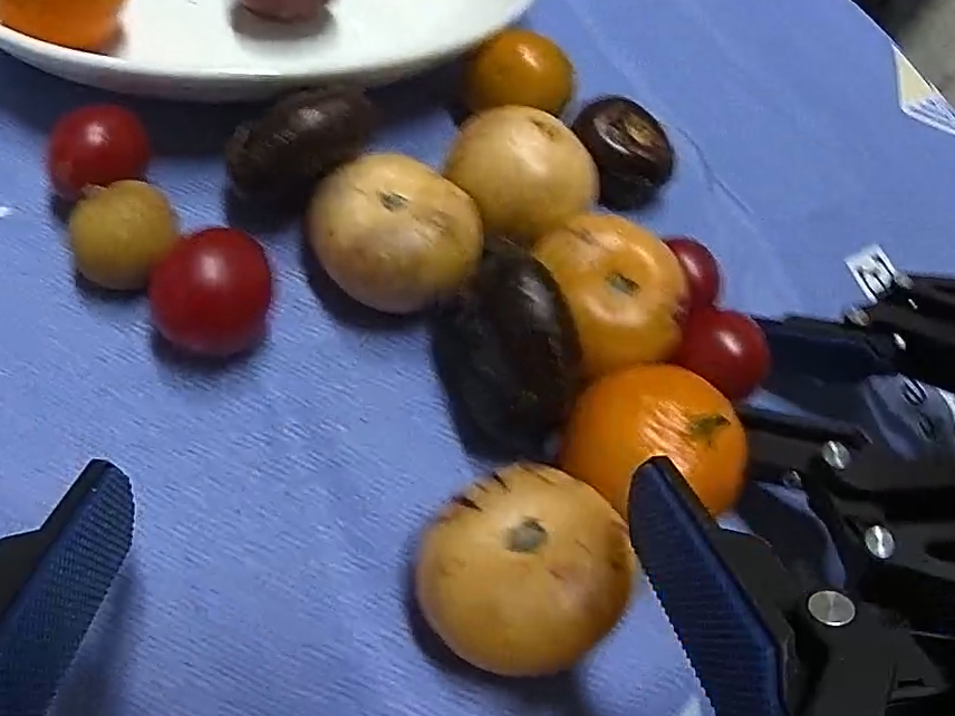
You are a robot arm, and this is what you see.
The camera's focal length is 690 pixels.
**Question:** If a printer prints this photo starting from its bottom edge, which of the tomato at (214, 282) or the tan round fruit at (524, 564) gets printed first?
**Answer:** the tan round fruit

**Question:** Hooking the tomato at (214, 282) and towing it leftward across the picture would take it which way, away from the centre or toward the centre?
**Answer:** away from the centre

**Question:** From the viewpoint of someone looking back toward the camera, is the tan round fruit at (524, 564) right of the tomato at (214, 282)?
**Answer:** no

